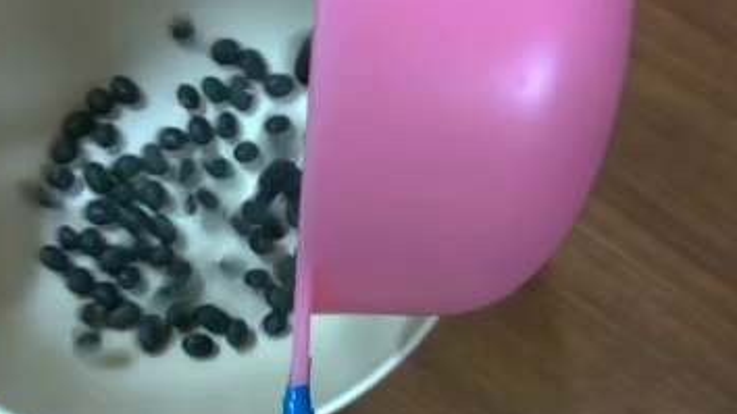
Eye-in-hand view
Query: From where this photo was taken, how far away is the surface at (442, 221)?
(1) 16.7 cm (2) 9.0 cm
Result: (2)
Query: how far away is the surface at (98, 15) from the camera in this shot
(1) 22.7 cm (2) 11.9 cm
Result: (1)
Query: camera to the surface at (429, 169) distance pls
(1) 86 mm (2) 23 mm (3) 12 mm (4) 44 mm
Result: (1)
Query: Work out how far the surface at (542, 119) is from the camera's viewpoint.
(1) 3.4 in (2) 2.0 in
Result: (1)
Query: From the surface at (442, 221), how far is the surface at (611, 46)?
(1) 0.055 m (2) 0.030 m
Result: (2)
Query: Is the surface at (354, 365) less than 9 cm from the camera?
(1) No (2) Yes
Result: (1)
